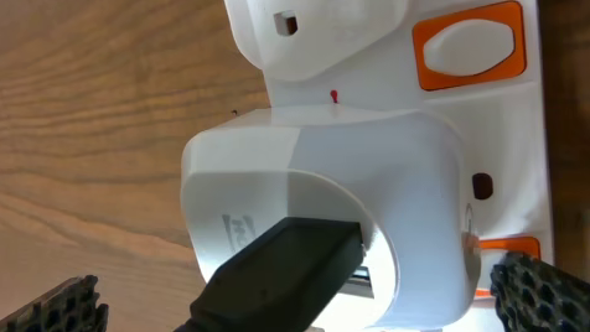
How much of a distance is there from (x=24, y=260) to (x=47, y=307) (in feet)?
1.013

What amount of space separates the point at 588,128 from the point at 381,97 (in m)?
0.052

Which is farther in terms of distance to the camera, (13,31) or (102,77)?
(13,31)

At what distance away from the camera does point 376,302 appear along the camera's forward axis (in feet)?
0.255

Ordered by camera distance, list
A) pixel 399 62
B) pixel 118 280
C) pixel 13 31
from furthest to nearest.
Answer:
pixel 118 280 → pixel 13 31 → pixel 399 62

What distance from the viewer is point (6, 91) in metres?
0.241

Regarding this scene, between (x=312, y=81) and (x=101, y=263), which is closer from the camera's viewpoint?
(x=312, y=81)

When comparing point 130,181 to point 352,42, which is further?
point 130,181

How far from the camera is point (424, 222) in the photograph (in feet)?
0.233

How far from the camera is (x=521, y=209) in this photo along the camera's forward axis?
95 millimetres

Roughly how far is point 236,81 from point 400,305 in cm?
10.2

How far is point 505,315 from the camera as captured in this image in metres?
0.093

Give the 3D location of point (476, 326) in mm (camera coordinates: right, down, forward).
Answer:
(47, 42, 107)

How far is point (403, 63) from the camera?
3.54 inches

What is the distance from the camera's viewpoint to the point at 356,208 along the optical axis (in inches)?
2.85

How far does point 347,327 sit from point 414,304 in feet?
0.050

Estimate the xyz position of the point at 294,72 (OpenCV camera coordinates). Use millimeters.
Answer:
(0, -24, 103)

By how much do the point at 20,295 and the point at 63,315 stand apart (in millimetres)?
358

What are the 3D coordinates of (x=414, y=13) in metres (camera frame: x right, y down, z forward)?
(0.025, -0.032, 0.085)

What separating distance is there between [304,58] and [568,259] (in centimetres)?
9.1

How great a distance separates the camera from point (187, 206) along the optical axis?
0.096 m

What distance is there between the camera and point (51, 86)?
0.213m

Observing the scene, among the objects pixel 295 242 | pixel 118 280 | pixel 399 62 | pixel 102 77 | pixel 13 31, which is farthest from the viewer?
pixel 118 280
